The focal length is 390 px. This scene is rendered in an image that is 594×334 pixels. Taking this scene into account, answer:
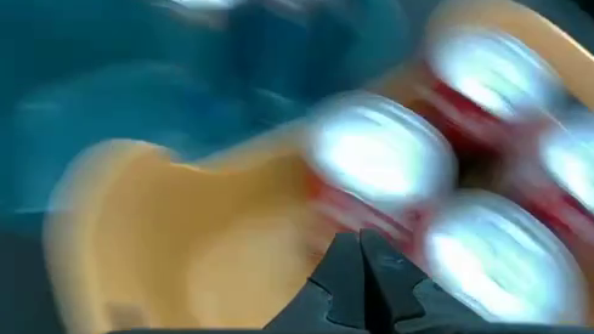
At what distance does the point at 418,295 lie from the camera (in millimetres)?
67

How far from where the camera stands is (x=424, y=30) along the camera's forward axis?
390mm

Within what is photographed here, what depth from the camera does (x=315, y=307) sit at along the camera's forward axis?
63mm

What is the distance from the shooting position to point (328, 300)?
65 millimetres

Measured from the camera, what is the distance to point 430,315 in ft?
0.197

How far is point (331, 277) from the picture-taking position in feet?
0.245

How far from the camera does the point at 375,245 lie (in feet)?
0.302

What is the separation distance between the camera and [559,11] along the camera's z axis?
0.410 metres

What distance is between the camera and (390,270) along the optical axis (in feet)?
0.256
